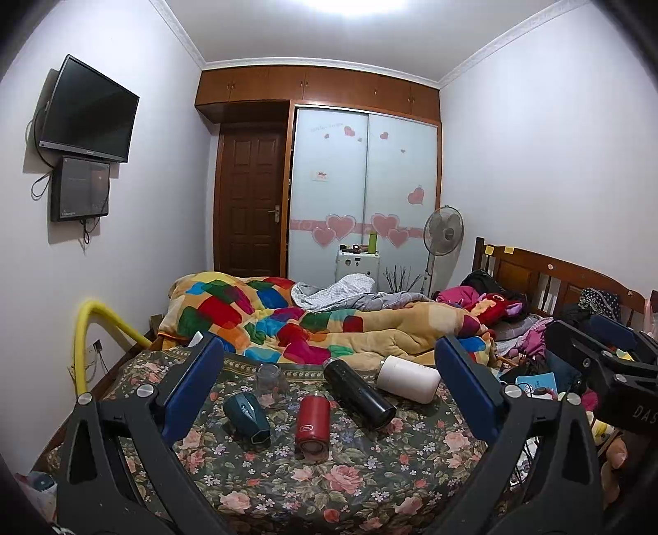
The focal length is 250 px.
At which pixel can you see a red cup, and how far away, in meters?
[313, 424], 0.366 meters

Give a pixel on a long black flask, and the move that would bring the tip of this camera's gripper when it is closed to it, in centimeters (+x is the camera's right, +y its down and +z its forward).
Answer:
(359, 393), offset (5.8, 21.5, 31.6)

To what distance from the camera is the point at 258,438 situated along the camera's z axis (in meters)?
0.357

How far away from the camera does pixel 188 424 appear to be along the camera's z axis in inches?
2.75

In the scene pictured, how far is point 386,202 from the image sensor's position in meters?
2.321

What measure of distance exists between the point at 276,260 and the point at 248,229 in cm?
49.1

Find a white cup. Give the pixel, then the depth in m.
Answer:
(408,379), 0.473 m

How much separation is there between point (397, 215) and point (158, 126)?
7.405ft

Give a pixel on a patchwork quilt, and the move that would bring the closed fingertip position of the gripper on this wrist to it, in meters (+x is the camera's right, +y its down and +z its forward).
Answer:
(296, 321), offset (-0.131, 0.189, 0.855)

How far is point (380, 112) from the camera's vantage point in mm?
2099

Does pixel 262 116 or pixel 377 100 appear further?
pixel 262 116

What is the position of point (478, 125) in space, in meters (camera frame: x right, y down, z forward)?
(1.210, -1.139, 1.567)

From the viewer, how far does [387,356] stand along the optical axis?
2.704 feet

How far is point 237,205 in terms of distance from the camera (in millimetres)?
2755

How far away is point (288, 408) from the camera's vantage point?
461 mm

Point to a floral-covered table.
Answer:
(329, 486)

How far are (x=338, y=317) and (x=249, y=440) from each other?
690 millimetres

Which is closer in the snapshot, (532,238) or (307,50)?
(532,238)

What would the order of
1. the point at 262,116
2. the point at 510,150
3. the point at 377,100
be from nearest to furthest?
the point at 510,150 → the point at 377,100 → the point at 262,116

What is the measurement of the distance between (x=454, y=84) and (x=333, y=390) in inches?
105.85

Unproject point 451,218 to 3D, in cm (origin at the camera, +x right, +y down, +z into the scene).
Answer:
(99.7, -38.5, 188.7)

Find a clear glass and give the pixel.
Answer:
(272, 381)

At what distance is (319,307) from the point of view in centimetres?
112.7
